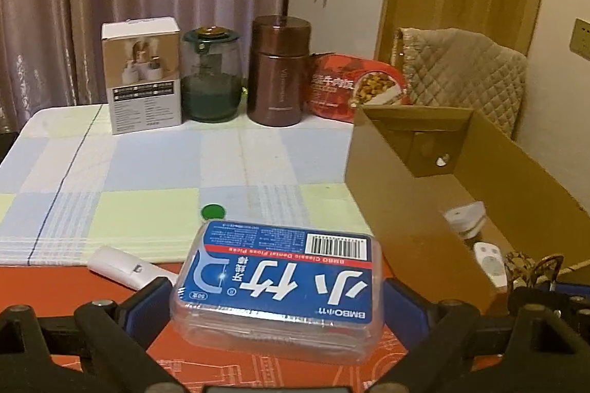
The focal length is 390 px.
<question>Which of the brown canister at pixel [280, 39] or the blue label at pixel [246, 268] would leave more free room in a box after being packed? Return JSON.</question>
<answer>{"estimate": "the blue label"}</answer>
<question>Looking at this photo directly, which side of the picture is the cardboard box at pixel [140, 51] on, right or left? Return JSON.</question>
<answer>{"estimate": "left"}</answer>
<question>If columns are counted from the image's left edge, is the blue label at pixel [246, 268]'s column number minus the red food pack at pixel [346, 83]'s negative or positive? Return JSON.</question>
<answer>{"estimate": "negative"}</answer>
<question>If I'm looking into the lens and want the blue label at pixel [246, 268] moved next to the red food pack at pixel [346, 83], do I move it to my right or left? Return JSON.</question>
<answer>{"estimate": "left"}</answer>
<question>Which should you avoid if you want the smaller object, the blue label at pixel [246, 268] or the brown canister at pixel [280, 39]? Return JSON.</question>
<answer>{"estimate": "the brown canister"}</answer>
